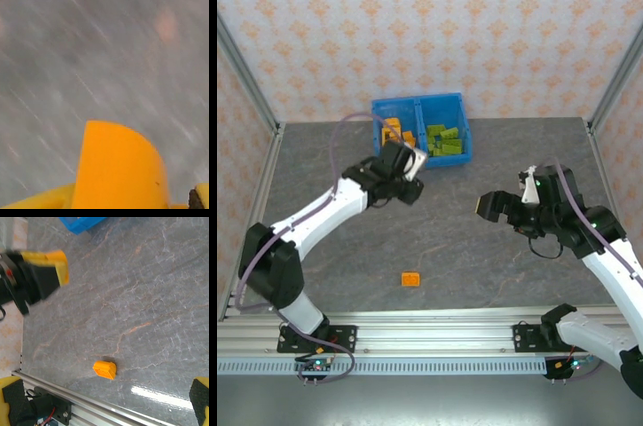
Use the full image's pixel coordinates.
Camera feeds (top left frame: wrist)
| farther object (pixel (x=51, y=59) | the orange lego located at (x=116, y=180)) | Pixel (x=51, y=59). |
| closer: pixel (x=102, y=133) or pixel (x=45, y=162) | Pixel (x=102, y=133). |
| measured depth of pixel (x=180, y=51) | 10 in. |
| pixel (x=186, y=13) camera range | 10 in. |
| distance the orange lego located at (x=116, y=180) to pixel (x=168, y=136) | 7 in. |
